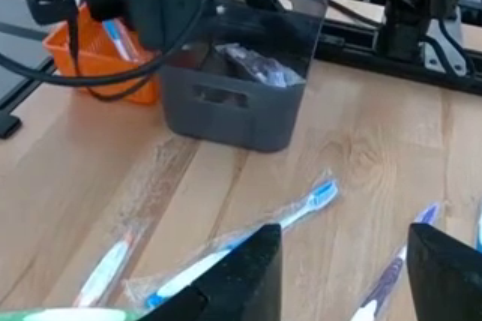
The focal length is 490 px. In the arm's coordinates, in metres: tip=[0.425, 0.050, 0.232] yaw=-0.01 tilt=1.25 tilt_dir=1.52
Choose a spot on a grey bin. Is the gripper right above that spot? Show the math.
Grey bin: pixel (234, 90)
Spot straight below the gripper: below the picture
Gap right in the picture ~ -0.050 m
Gap up in the picture ~ 0.285 m
Picture right, in the arm's axes = (cos(yaw), sin(yaw)) = (cos(-0.01), sin(-0.01)) = (1.000, -0.010)
Picture up, in the arm's axes = (-sin(yaw), cos(yaw)) = (0.010, 1.000)
Move = gap right * picture right + gap up * picture up = -0.050 * (1.000, -0.010) + 0.285 * (0.010, 1.000) = (-0.047, 0.285) m
New position = tip + move = (0.425, 0.050) + (-0.047, 0.285) = (0.378, 0.335) m
Distance to move = sqrt((-0.047)**2 + 0.285**2) = 0.289 m
Lined up (within 0.02 m)? 0.289 >= 0.02, so no
